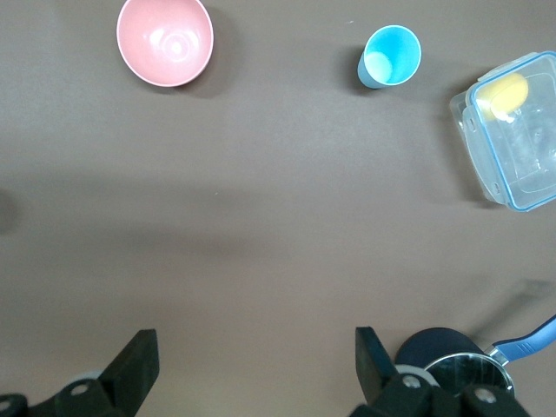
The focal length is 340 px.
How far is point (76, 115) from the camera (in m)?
0.532
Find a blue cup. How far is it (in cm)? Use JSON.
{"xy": [391, 58], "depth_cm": 51.1}
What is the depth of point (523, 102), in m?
0.480
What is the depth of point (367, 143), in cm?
54.5
